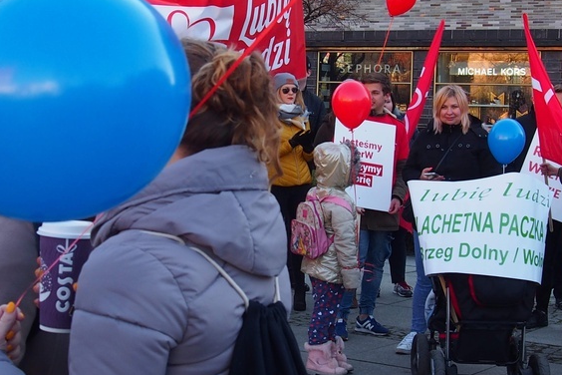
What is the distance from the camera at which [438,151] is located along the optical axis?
21.8 ft

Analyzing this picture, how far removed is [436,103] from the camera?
6.48 metres

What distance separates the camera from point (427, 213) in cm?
550

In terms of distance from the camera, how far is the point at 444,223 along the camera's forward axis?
17.8ft

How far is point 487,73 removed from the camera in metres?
25.9

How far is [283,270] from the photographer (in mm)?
2212

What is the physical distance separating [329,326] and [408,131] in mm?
2601

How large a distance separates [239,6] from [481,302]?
10.0 feet

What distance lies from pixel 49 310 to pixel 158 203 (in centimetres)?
34

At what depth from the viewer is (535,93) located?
678 centimetres

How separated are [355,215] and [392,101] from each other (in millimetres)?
2387

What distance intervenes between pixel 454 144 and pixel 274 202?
15.3 ft

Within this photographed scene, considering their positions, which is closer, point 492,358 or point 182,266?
point 182,266

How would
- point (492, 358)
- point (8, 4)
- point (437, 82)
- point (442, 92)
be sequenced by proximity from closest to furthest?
point (8, 4)
point (492, 358)
point (442, 92)
point (437, 82)

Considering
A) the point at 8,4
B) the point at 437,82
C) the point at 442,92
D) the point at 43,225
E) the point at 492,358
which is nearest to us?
the point at 8,4

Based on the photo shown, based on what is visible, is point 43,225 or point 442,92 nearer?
point 43,225

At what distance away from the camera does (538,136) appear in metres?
7.47

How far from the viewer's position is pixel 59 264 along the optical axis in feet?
6.27

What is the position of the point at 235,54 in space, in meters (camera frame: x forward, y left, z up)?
(2.02, 0.10, 0.30)

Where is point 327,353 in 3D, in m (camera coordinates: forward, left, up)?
(5.86, -0.30, -1.06)

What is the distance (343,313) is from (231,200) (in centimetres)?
503

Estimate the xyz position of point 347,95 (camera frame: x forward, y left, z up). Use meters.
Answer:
(6.44, -0.47, 0.65)

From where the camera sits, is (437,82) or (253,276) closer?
(253,276)
